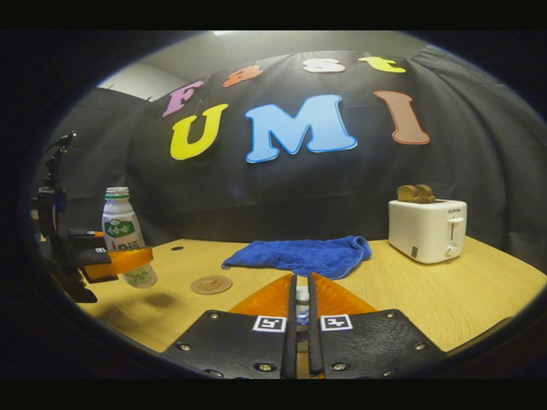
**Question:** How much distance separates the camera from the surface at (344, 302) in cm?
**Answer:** Approximately 8.5 centimetres.

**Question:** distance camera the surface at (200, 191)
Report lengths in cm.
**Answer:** Close to 77.4 centimetres.

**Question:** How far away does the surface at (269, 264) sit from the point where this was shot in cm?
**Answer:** 48.6 centimetres, roughly.

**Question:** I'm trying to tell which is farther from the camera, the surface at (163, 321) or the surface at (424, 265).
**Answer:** The surface at (424, 265) is the farther one.

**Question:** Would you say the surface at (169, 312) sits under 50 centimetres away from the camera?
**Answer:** Yes

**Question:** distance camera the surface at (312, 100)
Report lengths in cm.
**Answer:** Close to 56.6 centimetres.

